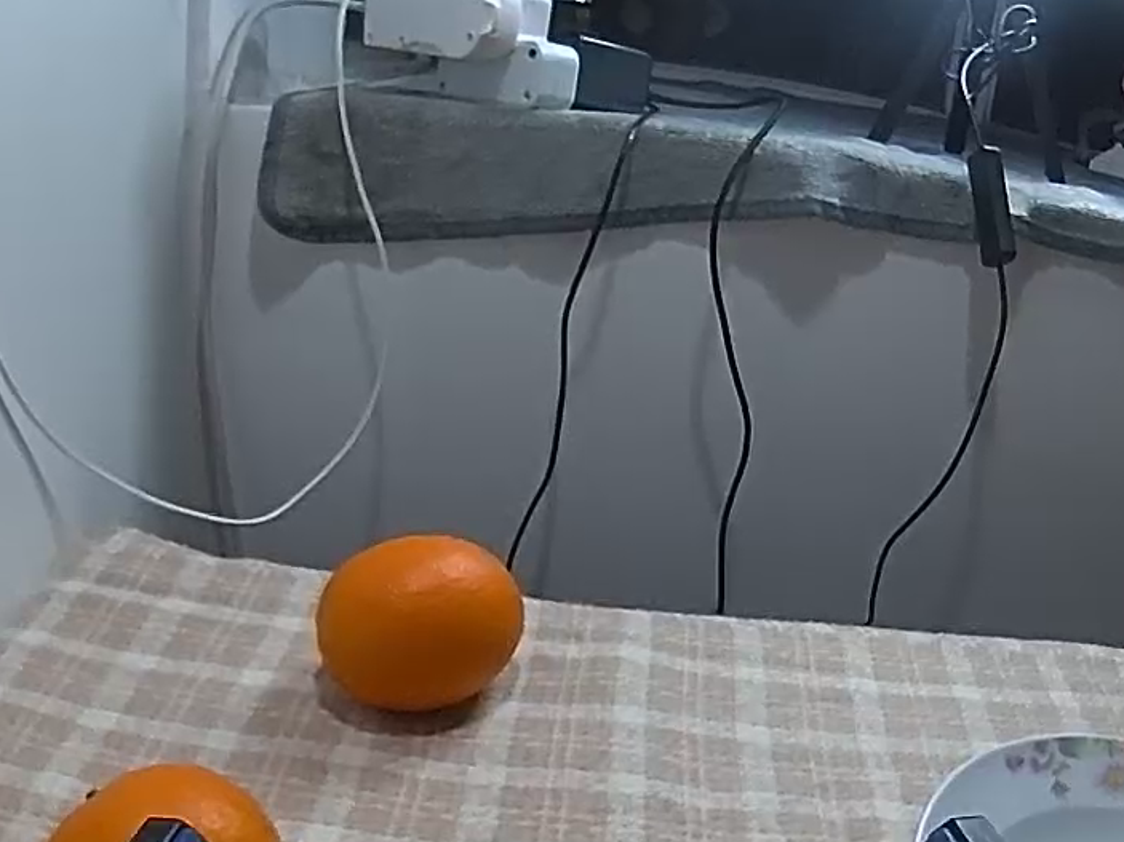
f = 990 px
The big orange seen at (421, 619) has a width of 2.9 inches.
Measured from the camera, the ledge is 20.1 inches away.
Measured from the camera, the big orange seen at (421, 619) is 13.3 inches away.
